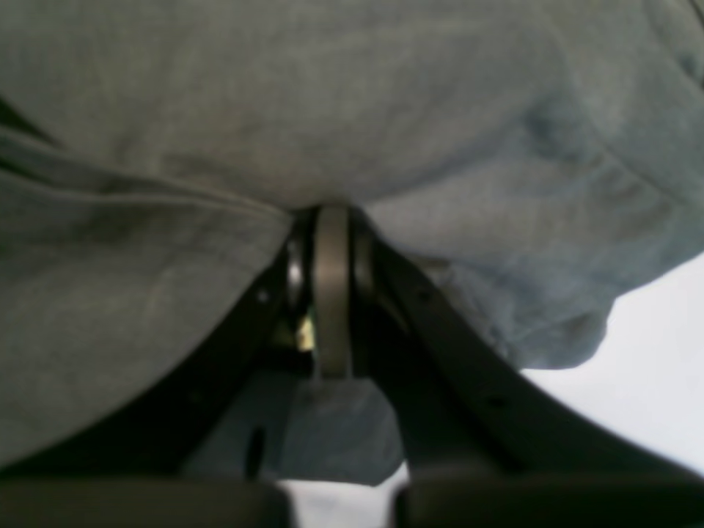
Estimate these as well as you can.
The distance from the camera to the point at 248,333 is 7.1 cm.
Of the two, the point at 204,371 and the point at 270,113, the farther is the point at 270,113.
Measured in 3D, the distance from the point at 204,371 to the point at 270,113 is 6.4 cm.
